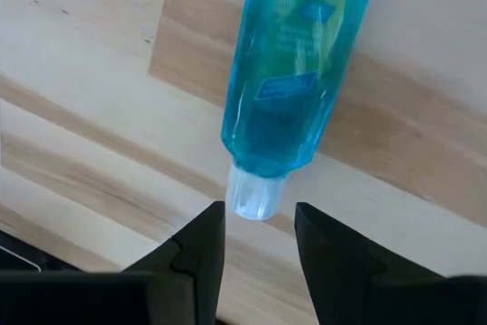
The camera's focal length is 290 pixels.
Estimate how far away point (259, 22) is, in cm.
8.7
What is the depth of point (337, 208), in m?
0.13
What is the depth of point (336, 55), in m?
0.09
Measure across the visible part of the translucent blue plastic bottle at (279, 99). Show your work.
True span ≈ 3.6 cm
Edge pixels: (229, 83), (329, 116)
Apparent span = √((329 − 229)² + (116 − 83)²) = 105 px
